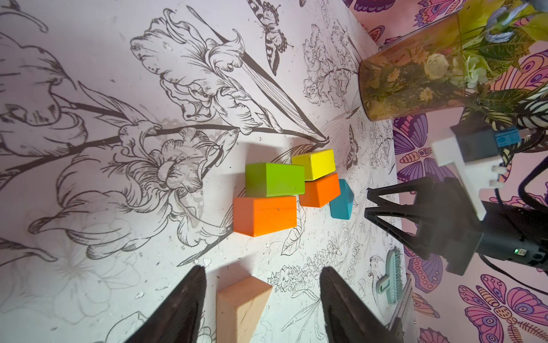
Operator: With respect to the image's vertical axis, is the orange block at (263, 216) displaced down or up from the yellow block at (318, 161)?
Robot: down
Operator: In camera-relative terms, what left/right, up/down and forward/back movement carries the orange block at (263, 216) to the position of the green block at (271, 179)? Measure in cm. Use signs: + is left and down and forward.
Robot: -0.7, -2.9, 0.9
